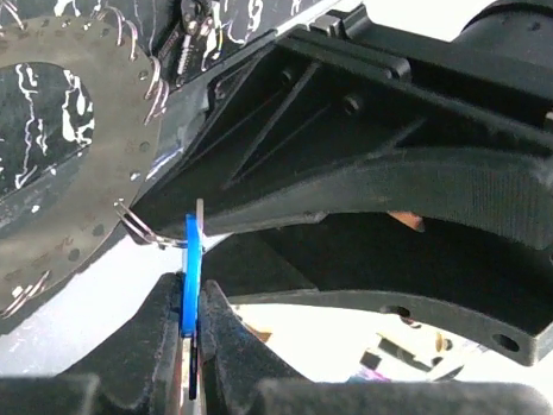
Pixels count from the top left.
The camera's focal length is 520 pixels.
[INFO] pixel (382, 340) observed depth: 307 cm
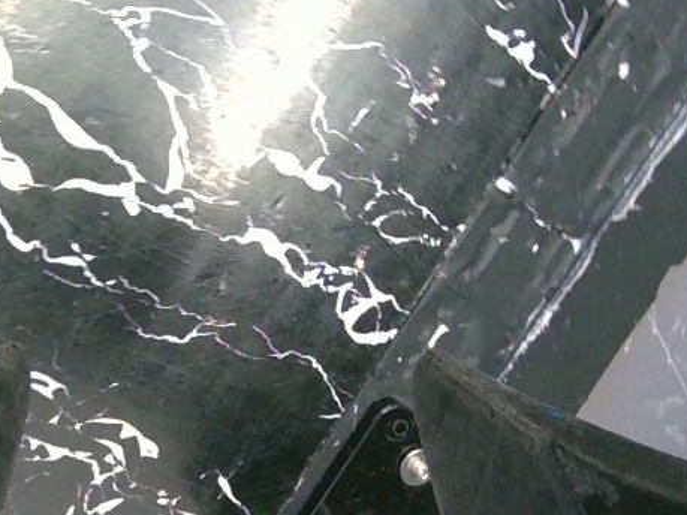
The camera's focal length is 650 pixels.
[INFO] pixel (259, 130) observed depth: 26 cm
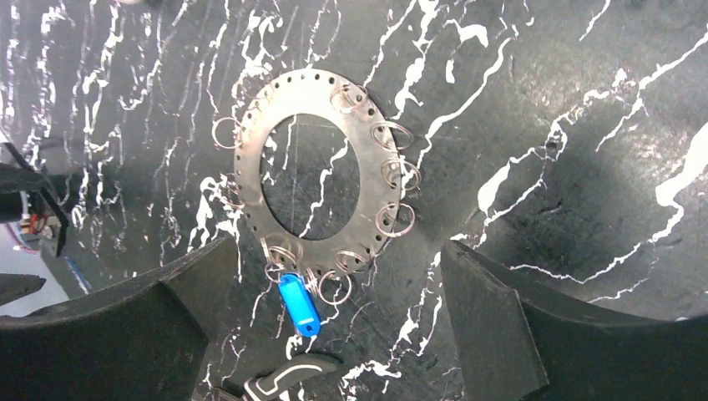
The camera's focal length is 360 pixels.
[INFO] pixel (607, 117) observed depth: 15 cm
